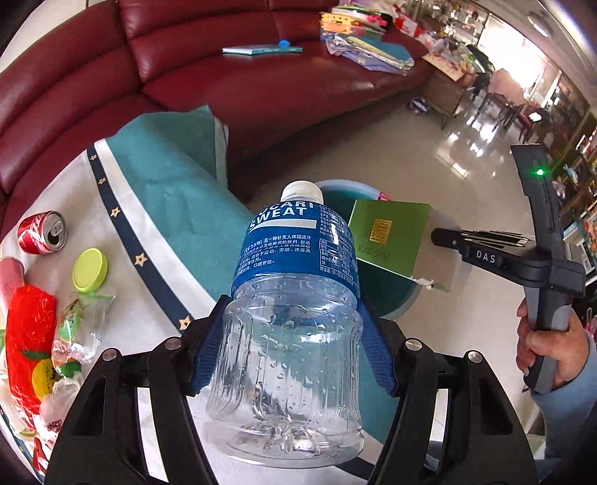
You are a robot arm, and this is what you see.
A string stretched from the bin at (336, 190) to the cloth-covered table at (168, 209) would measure 256 mm.
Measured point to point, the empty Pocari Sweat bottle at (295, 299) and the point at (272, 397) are 42 mm apart.
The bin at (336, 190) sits 366 mm from the camera.
